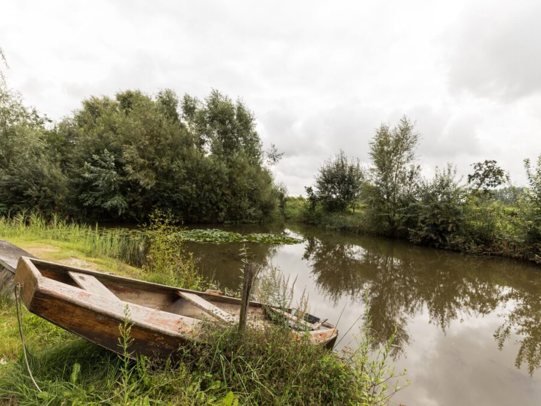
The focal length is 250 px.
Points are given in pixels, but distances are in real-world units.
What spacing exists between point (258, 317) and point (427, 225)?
47.5ft

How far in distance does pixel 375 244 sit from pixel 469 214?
4.82 metres

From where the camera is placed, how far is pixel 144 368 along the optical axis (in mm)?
1846

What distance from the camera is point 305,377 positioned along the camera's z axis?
2.08 meters

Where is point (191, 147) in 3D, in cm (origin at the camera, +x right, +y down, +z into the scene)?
(-591, -416, 1845)

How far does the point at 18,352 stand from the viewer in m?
2.22

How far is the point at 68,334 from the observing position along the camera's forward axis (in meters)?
2.71

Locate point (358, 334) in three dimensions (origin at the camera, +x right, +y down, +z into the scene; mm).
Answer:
(1499, 2241, 4245)

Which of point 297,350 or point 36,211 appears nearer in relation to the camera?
point 297,350

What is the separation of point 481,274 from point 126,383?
36.8 ft

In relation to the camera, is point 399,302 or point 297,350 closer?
point 297,350

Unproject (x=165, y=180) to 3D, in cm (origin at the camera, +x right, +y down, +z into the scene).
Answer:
(-745, -163, 1748)

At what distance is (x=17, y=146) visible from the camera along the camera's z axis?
14.2 m

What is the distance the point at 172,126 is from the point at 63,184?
768 centimetres

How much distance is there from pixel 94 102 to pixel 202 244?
2227cm

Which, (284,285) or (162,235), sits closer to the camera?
(284,285)

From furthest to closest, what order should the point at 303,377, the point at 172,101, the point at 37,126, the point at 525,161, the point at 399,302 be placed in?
1. the point at 172,101
2. the point at 37,126
3. the point at 525,161
4. the point at 399,302
5. the point at 303,377

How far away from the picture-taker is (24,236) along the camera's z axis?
24.6ft

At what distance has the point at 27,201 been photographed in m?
14.1

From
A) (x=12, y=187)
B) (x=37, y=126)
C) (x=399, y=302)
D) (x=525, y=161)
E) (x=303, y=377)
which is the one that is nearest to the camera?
(x=303, y=377)

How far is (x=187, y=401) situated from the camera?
5.65ft

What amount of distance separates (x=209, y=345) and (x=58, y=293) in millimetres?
1142

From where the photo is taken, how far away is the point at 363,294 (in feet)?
20.7
